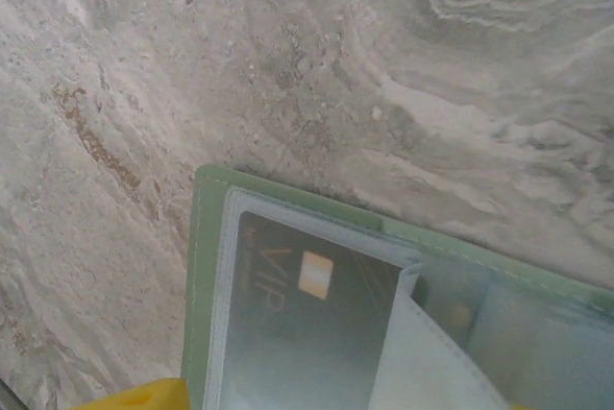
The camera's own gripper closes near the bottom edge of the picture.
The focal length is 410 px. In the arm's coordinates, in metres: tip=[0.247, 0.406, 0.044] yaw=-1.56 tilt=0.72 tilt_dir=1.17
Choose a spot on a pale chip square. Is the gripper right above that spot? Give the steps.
Pale chip square: pixel (316, 266)
Where the gripper would land: (338, 357)
Gap right in the image ≈ -0.007 m
Gap up in the image ≈ 0.025 m
Image right, in the arm's axes = (cos(yaw), sin(yaw)) = (cos(-1.56), sin(-1.56)) = (0.011, -1.000)
Image up, in the arm's axes = (-sin(yaw), cos(yaw)) = (1.000, 0.011)
Move = gap right × image right + gap up × image up = -0.007 × (0.011, -1.000) + 0.025 × (1.000, 0.011) = (0.025, 0.007) m
New position = tip + move = (0.247, 0.406) + (0.025, 0.007) = (0.272, 0.413) m
Distance to move = √(0.025² + 0.007²) = 0.026 m
Lined up (within 0.02 m)? 0.026 ≥ 0.02, so no
